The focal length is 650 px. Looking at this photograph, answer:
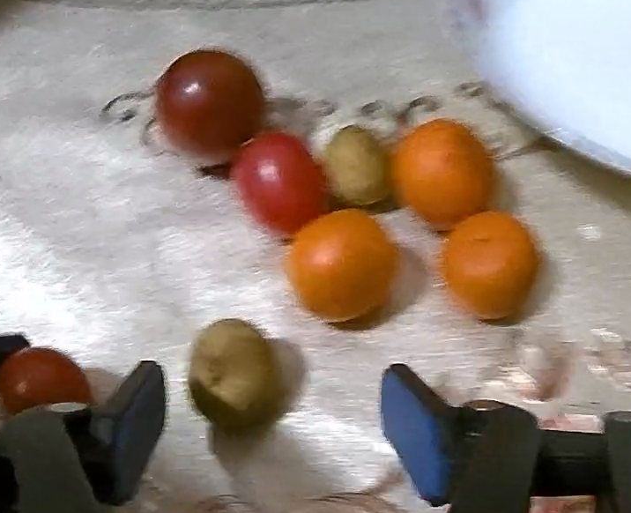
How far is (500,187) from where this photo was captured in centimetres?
22.1

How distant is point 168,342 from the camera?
0.648 feet

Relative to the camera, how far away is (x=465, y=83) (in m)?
0.251

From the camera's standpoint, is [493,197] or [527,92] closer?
[493,197]

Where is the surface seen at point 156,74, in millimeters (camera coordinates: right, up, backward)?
(-68, 78, -267)

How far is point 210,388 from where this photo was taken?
16.9 centimetres

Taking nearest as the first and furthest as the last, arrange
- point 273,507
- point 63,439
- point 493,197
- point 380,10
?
point 63,439 < point 273,507 < point 493,197 < point 380,10

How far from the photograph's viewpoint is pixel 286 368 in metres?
0.190

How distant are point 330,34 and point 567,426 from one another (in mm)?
188

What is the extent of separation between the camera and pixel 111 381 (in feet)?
0.627

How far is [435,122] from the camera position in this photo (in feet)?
0.657

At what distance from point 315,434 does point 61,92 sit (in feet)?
0.610

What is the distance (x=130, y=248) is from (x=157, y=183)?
28 millimetres

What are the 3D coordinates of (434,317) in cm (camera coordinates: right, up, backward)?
(3.6, -1.9, -19.5)

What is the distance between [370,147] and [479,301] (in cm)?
6.1

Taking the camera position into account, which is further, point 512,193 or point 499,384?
point 512,193

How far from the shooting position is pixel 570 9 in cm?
25.8

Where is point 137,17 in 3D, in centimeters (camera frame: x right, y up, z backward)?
(-8.5, 11.5, -29.1)

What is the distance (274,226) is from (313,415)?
6.1 centimetres

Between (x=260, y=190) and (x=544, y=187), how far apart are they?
3.89 inches

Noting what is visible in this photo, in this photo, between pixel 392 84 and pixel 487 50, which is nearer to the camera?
pixel 487 50

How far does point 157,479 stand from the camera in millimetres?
173

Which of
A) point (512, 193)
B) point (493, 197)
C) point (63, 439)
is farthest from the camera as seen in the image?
point (512, 193)
